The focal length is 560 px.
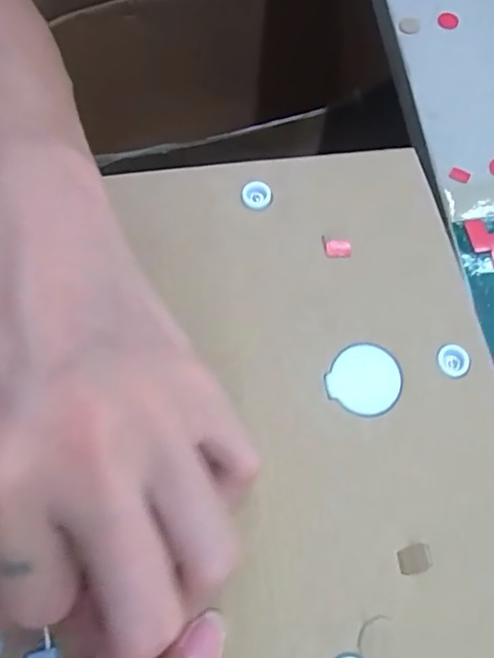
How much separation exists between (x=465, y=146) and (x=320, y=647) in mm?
252

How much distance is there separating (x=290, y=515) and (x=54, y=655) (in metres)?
0.078

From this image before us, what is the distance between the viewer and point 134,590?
0.503 feet

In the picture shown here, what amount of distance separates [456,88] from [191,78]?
81.8 cm

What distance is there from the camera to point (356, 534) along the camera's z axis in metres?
0.203

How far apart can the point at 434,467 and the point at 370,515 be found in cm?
2.9

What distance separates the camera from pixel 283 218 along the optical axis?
0.243m

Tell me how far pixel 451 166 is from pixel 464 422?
0.159 metres

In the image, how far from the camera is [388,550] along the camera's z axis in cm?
20.1

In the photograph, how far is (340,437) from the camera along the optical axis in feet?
0.696

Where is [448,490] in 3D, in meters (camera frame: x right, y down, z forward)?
(0.074, 0.056, 0.204)

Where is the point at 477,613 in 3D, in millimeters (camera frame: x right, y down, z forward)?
(77, 91, 192)

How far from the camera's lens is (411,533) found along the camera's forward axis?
20.1 cm

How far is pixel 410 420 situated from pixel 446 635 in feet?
0.220

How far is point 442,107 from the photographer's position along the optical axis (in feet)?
1.027

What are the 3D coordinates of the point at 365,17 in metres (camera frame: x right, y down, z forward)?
(0.189, -0.500, 0.813)

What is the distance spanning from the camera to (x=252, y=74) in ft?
3.286

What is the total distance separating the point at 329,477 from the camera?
208 millimetres
